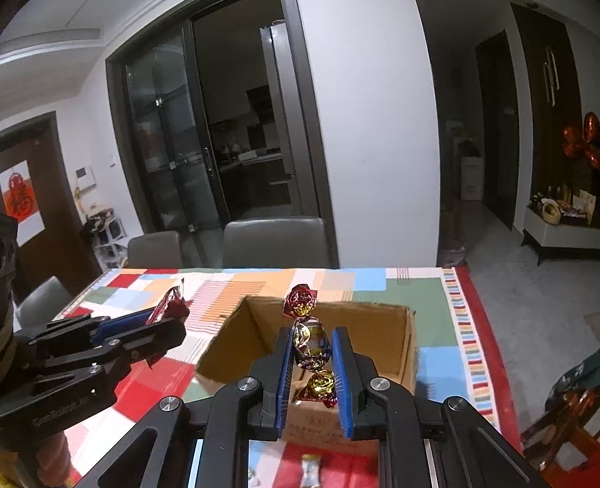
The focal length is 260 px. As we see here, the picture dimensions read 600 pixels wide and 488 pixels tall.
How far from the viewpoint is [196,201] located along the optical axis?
177.8 centimetres

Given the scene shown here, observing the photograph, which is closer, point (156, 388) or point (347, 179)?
point (156, 388)

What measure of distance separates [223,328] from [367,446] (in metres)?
0.226

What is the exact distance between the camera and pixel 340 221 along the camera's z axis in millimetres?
1437

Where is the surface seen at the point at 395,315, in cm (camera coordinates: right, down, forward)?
(11.5, 8.5, 29.1)

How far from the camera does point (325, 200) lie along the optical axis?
140.6 centimetres

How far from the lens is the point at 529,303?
1.181 m

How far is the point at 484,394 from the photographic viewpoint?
0.874 ft

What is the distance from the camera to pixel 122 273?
95.0 cm

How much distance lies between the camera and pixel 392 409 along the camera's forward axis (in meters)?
0.062

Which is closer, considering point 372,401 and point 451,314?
point 372,401

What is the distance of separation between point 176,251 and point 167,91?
130.5 cm

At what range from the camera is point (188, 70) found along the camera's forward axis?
1.300m

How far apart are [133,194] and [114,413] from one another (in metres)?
1.874

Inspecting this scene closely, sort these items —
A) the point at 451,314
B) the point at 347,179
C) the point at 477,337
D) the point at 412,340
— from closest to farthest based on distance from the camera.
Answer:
the point at 412,340 → the point at 477,337 → the point at 451,314 → the point at 347,179

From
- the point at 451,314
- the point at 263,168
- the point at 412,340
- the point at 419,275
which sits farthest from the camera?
the point at 263,168

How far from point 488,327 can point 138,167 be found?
228.3 cm

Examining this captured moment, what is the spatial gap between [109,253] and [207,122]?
4.701 ft

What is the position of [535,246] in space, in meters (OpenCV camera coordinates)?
(2.069, -0.034, 1.588)

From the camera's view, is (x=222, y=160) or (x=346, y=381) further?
(x=222, y=160)

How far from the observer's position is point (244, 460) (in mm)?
50

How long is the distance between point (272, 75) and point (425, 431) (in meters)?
1.737

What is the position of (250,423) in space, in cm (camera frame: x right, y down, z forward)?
(-1.5, 5.2, 6.2)
